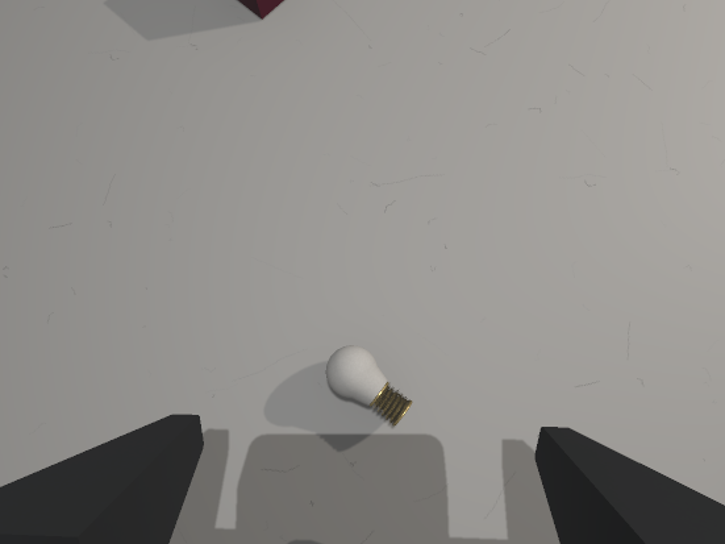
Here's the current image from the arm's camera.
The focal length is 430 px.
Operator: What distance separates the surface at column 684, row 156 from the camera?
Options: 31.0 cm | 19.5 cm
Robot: 19.5 cm
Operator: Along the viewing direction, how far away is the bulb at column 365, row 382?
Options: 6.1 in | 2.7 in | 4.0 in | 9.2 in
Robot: 6.1 in
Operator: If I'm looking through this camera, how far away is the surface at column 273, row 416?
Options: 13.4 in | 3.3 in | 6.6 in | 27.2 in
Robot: 6.6 in
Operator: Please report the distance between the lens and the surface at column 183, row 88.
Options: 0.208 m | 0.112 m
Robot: 0.208 m
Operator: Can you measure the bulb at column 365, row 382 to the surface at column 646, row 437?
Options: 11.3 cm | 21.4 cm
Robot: 11.3 cm
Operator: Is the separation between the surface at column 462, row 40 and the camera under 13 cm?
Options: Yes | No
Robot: No
